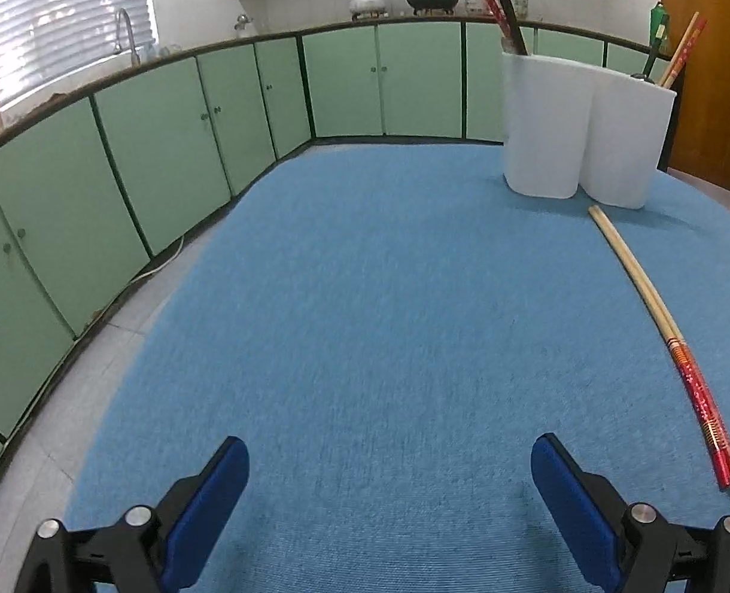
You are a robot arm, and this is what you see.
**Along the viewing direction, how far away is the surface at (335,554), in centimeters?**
The surface at (335,554) sits about 10 cm away.

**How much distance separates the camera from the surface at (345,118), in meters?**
Roughly 2.02 m.

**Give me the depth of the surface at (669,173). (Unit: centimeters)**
Its depth is about 164 cm.

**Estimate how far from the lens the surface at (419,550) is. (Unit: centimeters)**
About 10 cm.

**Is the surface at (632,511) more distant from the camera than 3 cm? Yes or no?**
Yes

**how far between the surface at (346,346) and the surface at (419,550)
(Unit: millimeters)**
Best guess: 100 mm.

